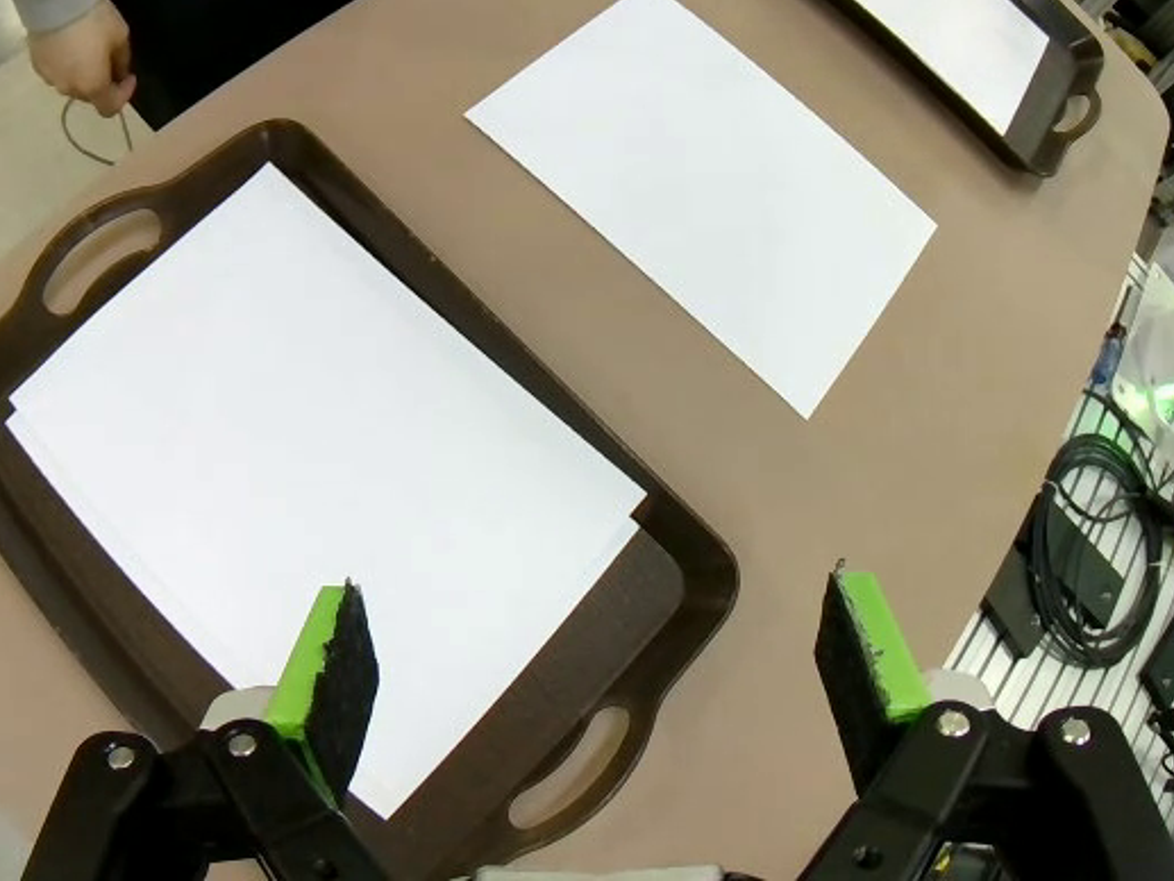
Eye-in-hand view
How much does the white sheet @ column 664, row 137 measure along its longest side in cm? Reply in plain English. I make the white sheet @ column 664, row 137 about 29.6 cm.
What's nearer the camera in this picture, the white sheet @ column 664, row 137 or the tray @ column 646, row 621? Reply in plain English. The tray is nearer the lens.
